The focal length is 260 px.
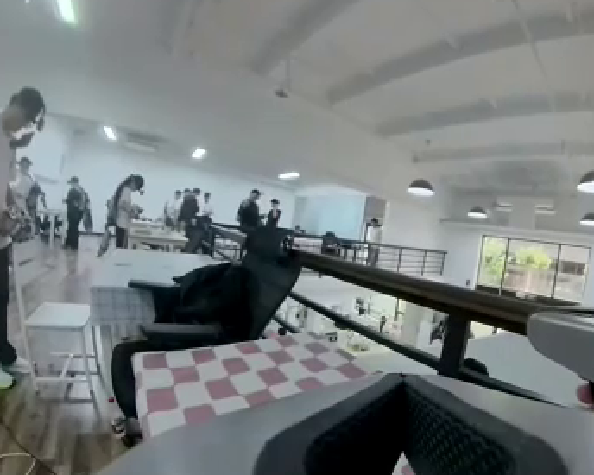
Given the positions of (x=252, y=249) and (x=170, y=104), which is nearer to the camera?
(x=252, y=249)

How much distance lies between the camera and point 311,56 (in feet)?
11.295

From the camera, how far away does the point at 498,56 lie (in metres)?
2.204

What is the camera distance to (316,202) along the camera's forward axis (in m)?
5.626

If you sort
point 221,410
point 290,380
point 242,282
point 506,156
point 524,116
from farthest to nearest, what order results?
point 506,156 → point 524,116 → point 242,282 → point 290,380 → point 221,410

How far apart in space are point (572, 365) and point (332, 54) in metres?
4.194

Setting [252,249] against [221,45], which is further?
[221,45]

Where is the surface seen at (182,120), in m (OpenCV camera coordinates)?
(-1.661, -1.585, 3.632)

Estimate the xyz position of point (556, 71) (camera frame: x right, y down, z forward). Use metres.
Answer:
(3.019, -2.259, 1.875)

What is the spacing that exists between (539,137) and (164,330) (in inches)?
213.72

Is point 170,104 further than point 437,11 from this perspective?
Yes

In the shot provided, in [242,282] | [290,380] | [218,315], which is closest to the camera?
[290,380]

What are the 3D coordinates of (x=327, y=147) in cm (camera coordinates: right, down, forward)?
(49.0, -164.5, 471.4)

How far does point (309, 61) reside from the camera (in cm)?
357.2

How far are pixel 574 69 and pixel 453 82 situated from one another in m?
1.715

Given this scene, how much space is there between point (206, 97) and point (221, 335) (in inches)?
148.27

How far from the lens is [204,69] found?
3560mm

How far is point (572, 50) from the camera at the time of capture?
148.5cm

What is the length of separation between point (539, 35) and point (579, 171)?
3.423 meters

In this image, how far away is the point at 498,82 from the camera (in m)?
2.626

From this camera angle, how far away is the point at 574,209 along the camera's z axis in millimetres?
3390

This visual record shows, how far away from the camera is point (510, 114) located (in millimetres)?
2956

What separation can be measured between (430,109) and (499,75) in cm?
147.0
